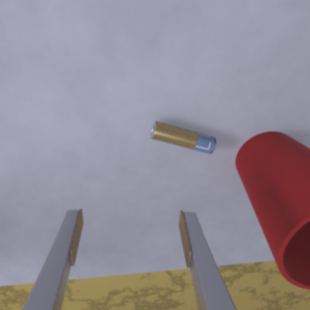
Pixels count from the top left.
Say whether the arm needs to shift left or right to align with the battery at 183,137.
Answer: right
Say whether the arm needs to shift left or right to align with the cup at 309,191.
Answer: right
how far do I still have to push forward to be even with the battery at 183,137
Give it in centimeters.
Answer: about 7.1 cm
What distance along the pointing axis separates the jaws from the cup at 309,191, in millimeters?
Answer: about 10 mm
